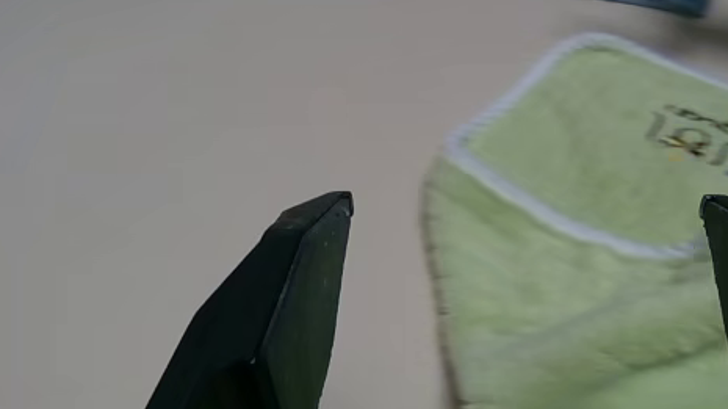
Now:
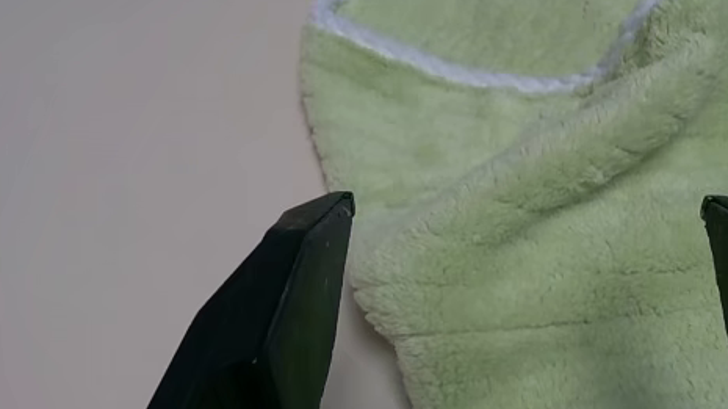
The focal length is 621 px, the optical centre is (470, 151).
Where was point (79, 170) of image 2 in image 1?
[227, 243]
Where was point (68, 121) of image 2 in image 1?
[222, 197]
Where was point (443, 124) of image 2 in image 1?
[546, 267]
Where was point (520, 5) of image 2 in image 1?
[622, 171]
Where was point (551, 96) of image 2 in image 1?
[645, 260]
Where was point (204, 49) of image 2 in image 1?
[344, 157]
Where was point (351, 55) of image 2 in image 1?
[473, 189]
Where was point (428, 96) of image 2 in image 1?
[535, 239]
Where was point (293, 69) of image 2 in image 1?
[419, 191]
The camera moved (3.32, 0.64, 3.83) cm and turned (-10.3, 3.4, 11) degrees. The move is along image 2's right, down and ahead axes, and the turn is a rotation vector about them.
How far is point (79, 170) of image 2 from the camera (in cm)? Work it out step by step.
Same point in image 1: (227, 243)
Lens distortion: small
Without the rotation = (227, 243) rotated by (10.3, -3.4, -11) degrees = (200, 181)
Shift in x = 200 − 79 = 121 px
Pixels from centre = 200 − 470 = -270 px
Depth = (focal length × move right − pixels from centre × move ahead) / shift = (621 × 3.32 − (-270) × 3.83) / 121 = (2061.72 − (-1034.1)) / 121 = 3095.82 / 121 = 25.6 cm
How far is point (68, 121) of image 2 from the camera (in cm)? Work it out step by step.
Same point in image 1: (222, 197)
Lens distortion: small
Without the rotation = (222, 197) rotated by (10.3, -3.4, -11) degrees = (182, 137)
Shift in x = 182 − 68 = 114 px
Pixels from centre = 182 − 470 = -288 px
Depth = (focal length × move right − pixels from centre × move ahead) / shift = (621 × 3.32 − (-288) × 3.83) / 114 = (2061.72 − (-1103.04)) / 114 = 3164.76 / 114 = 27.8 cm
